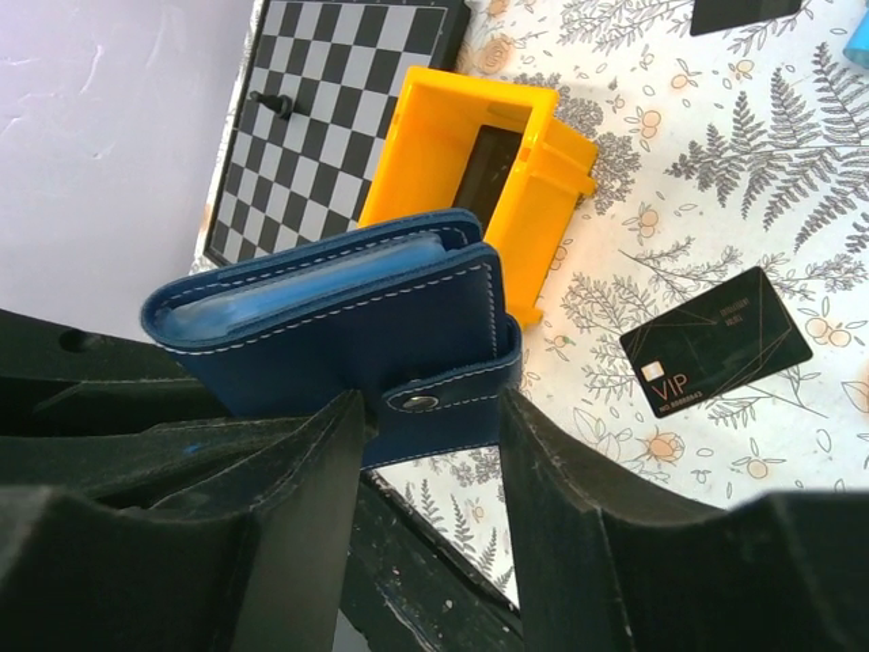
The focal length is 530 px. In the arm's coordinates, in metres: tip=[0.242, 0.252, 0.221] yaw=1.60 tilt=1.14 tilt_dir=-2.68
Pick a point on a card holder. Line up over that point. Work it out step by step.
Card holder: at (387, 311)
Where the gripper would land: (429, 402)
Offset right in the image ≈ 0.019 m (as if seen from straight overhead; perspective puts the point's pixel left of the landing spot)
Offset up in the image ≈ 0.019 m
Image right, in the arm's axes = (cos(yaw), sin(yaw)) = (cos(1.60), sin(1.60)) = (-0.029, 1.000)
Image up, in the arm's axes = (-sin(yaw), cos(yaw)) = (-1.000, -0.029)
Move = offset right · image right + offset up · image up = 0.019 · (-0.029, 1.000) + 0.019 · (-1.000, -0.029) = (-0.020, 0.018) m
Goal = tip + move = (0.242, 0.252) + (-0.020, 0.018) = (0.222, 0.270) m
Distance to move = √((-0.020)² + 0.018²) = 0.027 m
Lined up to begin with (within 0.02 m)? 0.027 ≥ 0.02, so no
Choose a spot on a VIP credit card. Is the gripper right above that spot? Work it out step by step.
VIP credit card: at (735, 336)
Where the gripper would land: (429, 402)
Offset right in the image ≈ 0.031 m
Offset up in the image ≈ 0.031 m
Image right, in the arm's axes = (cos(yaw), sin(yaw)) = (cos(1.60), sin(1.60)) = (-0.029, 1.000)
Image up, in the arm's axes = (-sin(yaw), cos(yaw)) = (-1.000, -0.029)
Move = offset right · image right + offset up · image up = 0.031 · (-0.029, 1.000) + 0.031 · (-1.000, -0.029) = (-0.032, 0.030) m
Goal = tip + move = (0.242, 0.252) + (-0.032, 0.030) = (0.210, 0.282) m
Distance to move = √((-0.032)² + 0.030²) = 0.044 m
Lined up (within 0.02 m)? 0.044 ≥ 0.02, so no
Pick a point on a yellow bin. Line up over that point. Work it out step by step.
Yellow bin: at (441, 112)
Where the gripper would land: (429, 402)
Offset right in the image ≈ -0.126 m (as if seen from straight overhead; perspective puts the point's pixel right of the landing spot)
Offset up in the image ≈ 0.191 m
Image right, in the arm's axes = (cos(yaw), sin(yaw)) = (cos(1.60), sin(1.60)) = (-0.029, 1.000)
Image up, in the arm's axes = (-sin(yaw), cos(yaw)) = (-1.000, -0.029)
Move = offset right · image right + offset up · image up = -0.126 · (-0.029, 1.000) + 0.191 · (-1.000, -0.029) = (-0.187, -0.132) m
Goal = tip + move = (0.242, 0.252) + (-0.187, -0.132) = (0.055, 0.120) m
Distance to move = √((-0.187)² + (-0.132)²) = 0.229 m
Lined up to begin with (within 0.02 m)? 0.229 ≥ 0.02, so no
